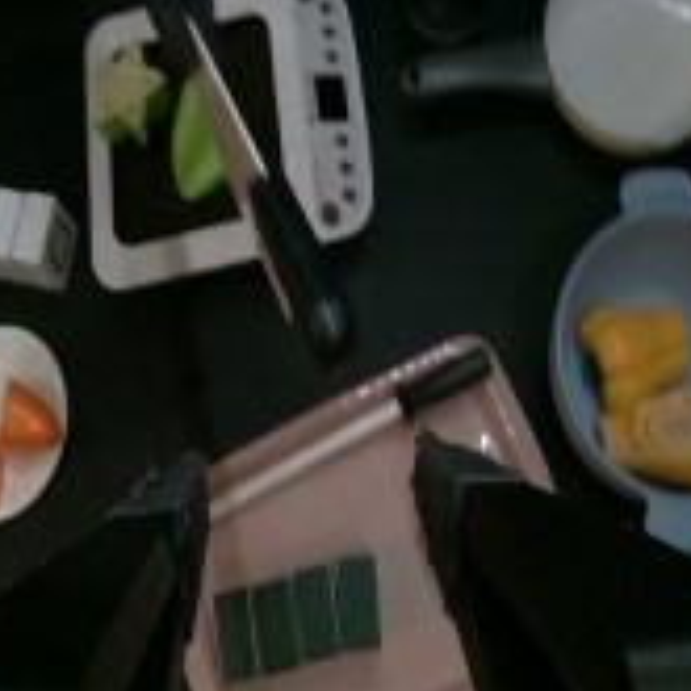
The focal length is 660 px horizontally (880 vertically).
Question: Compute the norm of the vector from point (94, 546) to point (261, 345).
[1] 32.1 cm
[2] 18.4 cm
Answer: 1

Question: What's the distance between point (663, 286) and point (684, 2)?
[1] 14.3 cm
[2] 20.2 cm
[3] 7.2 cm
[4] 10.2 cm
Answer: 1

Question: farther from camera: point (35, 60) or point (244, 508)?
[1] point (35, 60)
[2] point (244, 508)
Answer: 1

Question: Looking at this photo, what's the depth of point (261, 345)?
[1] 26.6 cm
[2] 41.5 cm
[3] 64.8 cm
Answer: 2

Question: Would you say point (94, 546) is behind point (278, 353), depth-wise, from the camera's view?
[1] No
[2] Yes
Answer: 1

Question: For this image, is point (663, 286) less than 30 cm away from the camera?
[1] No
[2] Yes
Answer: 1

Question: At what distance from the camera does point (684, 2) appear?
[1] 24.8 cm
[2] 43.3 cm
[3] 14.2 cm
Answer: 2

